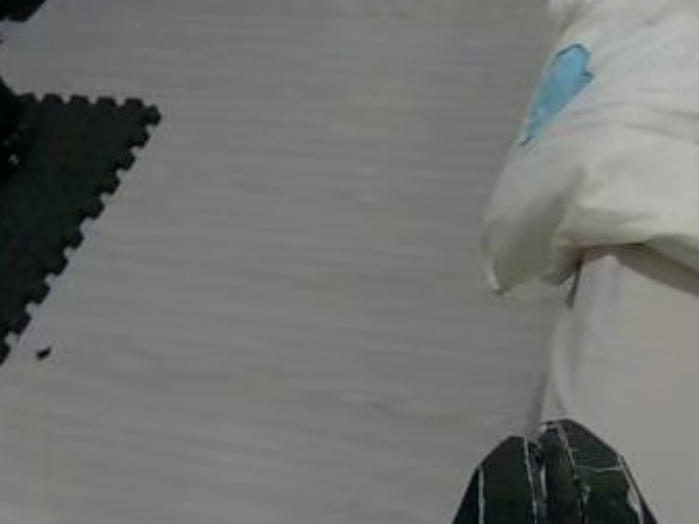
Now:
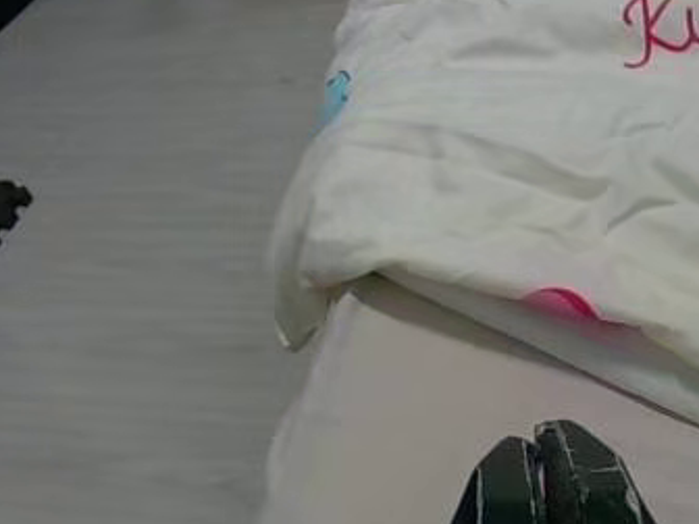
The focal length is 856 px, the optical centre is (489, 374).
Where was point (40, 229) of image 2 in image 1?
[172, 149]
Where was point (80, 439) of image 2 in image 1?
[237, 353]
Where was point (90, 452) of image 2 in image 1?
[248, 366]
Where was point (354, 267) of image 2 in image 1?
[627, 235]
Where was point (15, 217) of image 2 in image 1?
[146, 135]
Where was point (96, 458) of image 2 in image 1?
[255, 372]
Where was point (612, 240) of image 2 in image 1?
out of view
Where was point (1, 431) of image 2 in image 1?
[160, 341]
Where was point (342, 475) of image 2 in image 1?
[633, 412]
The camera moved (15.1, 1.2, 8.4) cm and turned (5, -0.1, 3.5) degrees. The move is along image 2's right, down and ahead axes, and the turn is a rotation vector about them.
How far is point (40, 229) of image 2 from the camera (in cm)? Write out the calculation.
Same point in image 1: (172, 149)
Lens distortion: small
Corrected for the turn = (172, 149) rotated by (-5, 0.1, -3.5) degrees = (169, 247)
Parallax in x = 169 - 40 = 129 px
Pixels from centre = 169 - 489 = -320 px
Depth = (focal length · move right - pixels from centre · move ahead) / parallax = (856 · 15.1 - (-320) · 8.4) / 129 = (12925.6 - (-2688)) / 129 = 15613.6 / 129 = 121.0 cm
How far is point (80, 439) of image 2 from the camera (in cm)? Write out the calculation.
Same point in image 1: (237, 353)
Lens distortion: small
Corrected for the turn = (237, 353) rotated by (-5, 0.1, -3.5) degrees = (239, 443)
Parallax in x = 239 - 80 = 159 px
Pixels from centre = 239 - 489 = -250 px
Depth = (focal length · move right - pixels from centre · move ahead) / parallax = (856 · 15.1 - (-250) · 8.4) / 159 = (12925.6 - (-2100)) / 159 = 15025.6 / 159 = 94.5 cm
